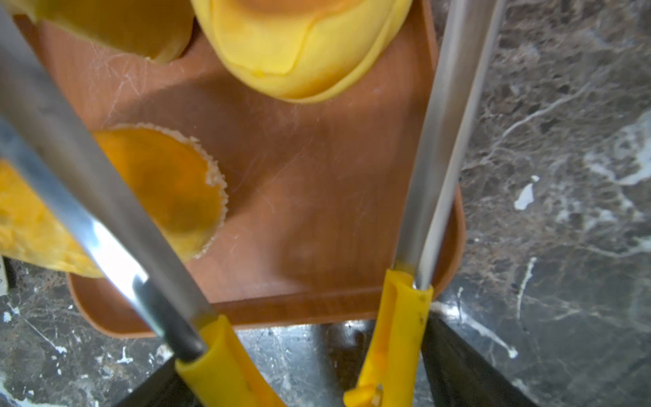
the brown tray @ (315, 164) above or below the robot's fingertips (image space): Above.
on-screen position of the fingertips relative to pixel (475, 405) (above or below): Above.
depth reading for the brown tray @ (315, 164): 11.6 centimeters.
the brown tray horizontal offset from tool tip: Left by 0.6 centimeters.
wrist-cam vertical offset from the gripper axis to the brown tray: Up by 5.2 centimeters.
